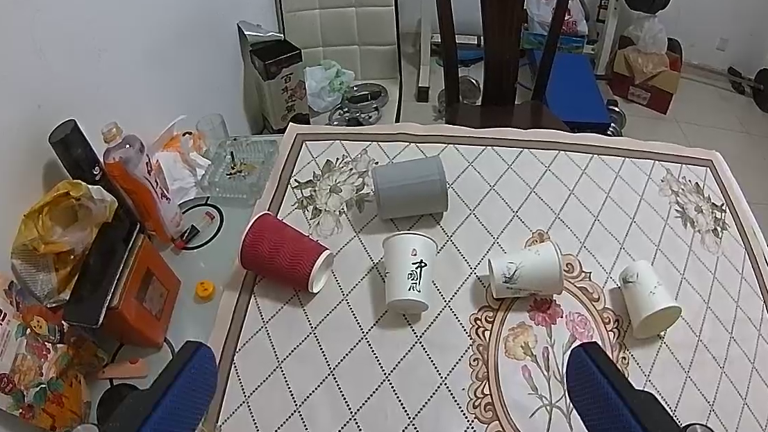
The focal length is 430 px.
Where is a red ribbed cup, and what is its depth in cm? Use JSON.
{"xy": [275, 251], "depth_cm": 53.7}
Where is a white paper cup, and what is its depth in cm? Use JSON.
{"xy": [533, 270], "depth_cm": 50.8}
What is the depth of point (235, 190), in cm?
70.6
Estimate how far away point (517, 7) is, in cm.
114.4
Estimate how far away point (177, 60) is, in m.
0.803
